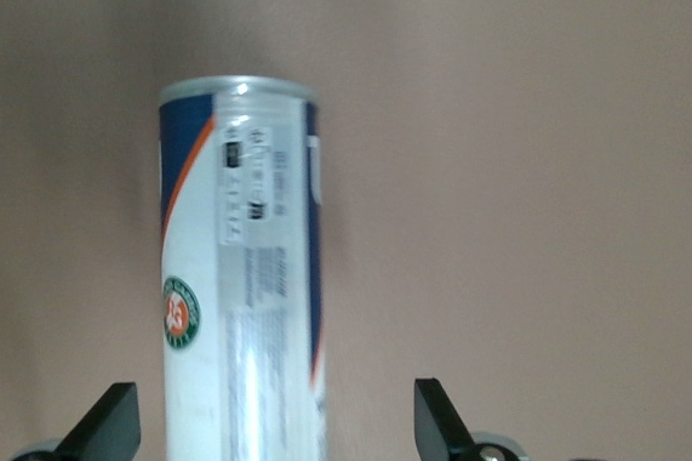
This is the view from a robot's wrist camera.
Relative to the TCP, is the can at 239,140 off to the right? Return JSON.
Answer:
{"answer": false}
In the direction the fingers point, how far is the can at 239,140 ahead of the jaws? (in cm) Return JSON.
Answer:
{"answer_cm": 2}
